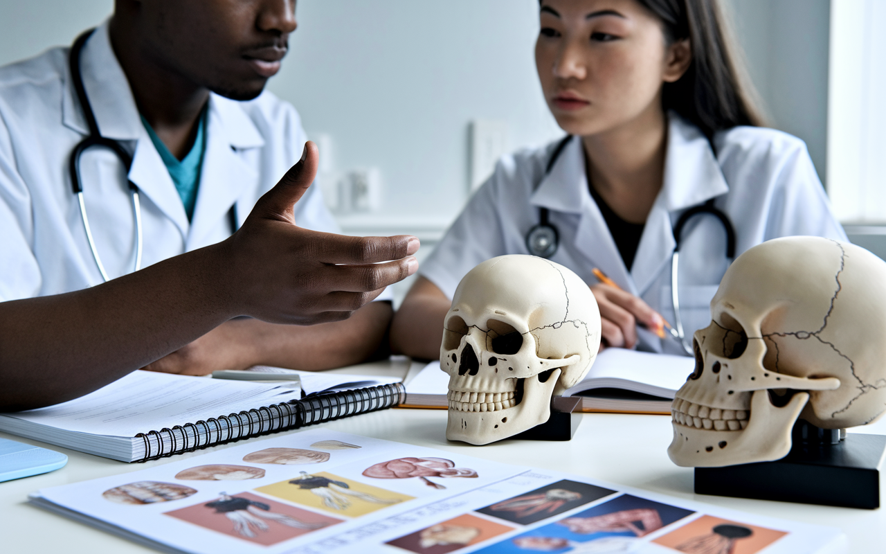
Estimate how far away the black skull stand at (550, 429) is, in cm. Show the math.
Edges: (509, 438), (571, 438)
Real size ≈ 6.3 cm
Apparent size = 571 - 509 = 62 px
Focal length ≈ 680 px
Depth = focal length × real size / apparent size = 680 × 6.3 / 62 = 69.1 cm
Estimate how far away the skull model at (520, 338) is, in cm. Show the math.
Edges: (504, 255), (504, 438)
Real size ≈ 18.0 cm
Apparent size = 438 - 255 = 183 px
Depth = focal length × real size / apparent size = 680 × 18.0 / 183 = 66.9 cm
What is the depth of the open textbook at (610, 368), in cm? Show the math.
Edges: (415, 376), (683, 383)
Real size ≈ 32.3 cm
Apparent size = √((683 - 415)² + (383 - 376)²) = 268 px
Depth = focal length × real size / apparent size = 680 × 32.3 / 268 = 82.0 cm
